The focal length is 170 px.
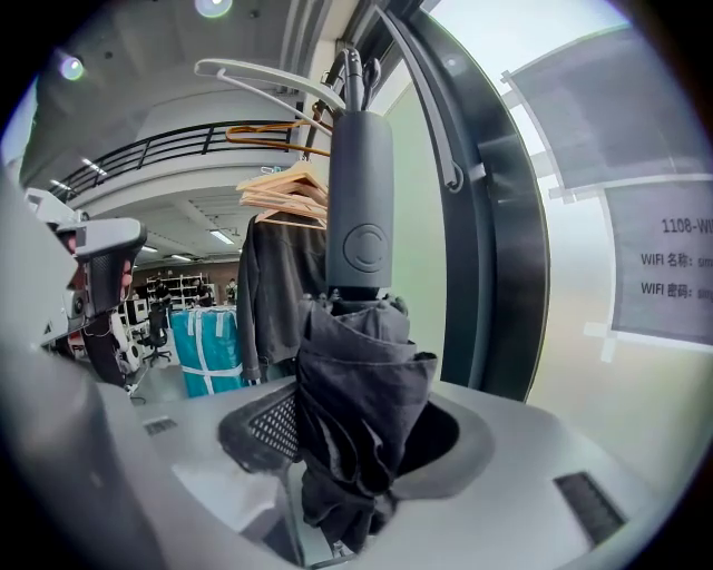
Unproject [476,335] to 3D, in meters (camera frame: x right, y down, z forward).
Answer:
(0.219, 0.085, 0.267)

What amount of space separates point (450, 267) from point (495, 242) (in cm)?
10.5

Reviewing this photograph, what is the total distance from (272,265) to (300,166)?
0.384m

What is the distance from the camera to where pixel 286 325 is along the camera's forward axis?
2.187ft

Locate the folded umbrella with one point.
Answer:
(360, 367)

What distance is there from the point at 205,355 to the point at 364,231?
1.417 metres

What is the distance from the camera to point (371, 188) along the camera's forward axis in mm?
81

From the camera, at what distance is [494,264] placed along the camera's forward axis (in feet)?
0.887

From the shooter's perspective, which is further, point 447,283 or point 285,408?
point 447,283

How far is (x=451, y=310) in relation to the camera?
1.016 ft

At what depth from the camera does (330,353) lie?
0.256 ft

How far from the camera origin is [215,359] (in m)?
0.913

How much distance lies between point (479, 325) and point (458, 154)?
13.28 inches

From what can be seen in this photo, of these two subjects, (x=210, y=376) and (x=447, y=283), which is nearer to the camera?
(x=447, y=283)

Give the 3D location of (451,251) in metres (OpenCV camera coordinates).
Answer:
(0.186, -0.075, 0.302)

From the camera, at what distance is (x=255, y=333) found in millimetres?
604

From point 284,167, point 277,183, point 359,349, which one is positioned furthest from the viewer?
point 284,167

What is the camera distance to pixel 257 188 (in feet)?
1.260
